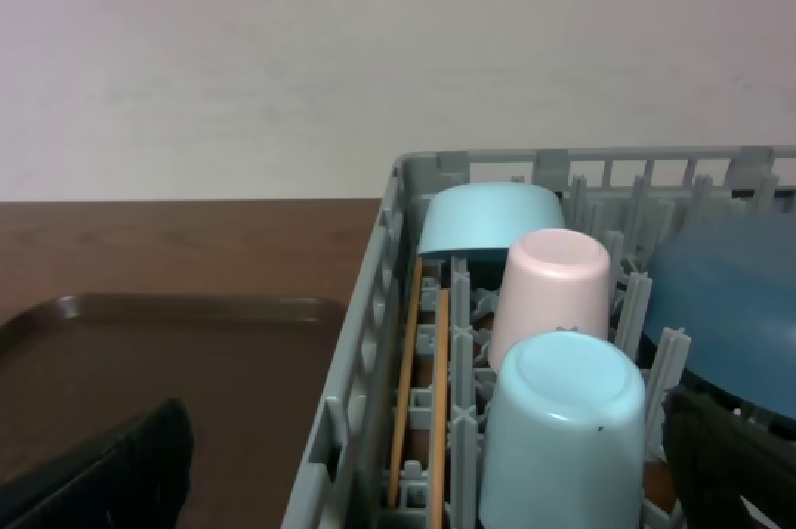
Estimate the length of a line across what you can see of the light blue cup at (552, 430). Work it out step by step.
True span ≈ 5.9 cm
Endpoints: (487, 429), (642, 432)
Span in the image = √((642 - 487)² + (432 - 429)²) = 155 px
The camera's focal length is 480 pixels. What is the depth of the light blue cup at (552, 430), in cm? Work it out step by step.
Distance from the camera = focal length · true span / span in the image = 480 · 5.9 / 155 = 18.3 cm
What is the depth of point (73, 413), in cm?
32.6
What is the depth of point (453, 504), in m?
0.22
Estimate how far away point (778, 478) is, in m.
0.07
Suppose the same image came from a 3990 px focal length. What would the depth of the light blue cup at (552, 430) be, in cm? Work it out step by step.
Distance from the camera = focal length · true span / span in the image = 3990 · 5.9 / 155 = 151.9 cm
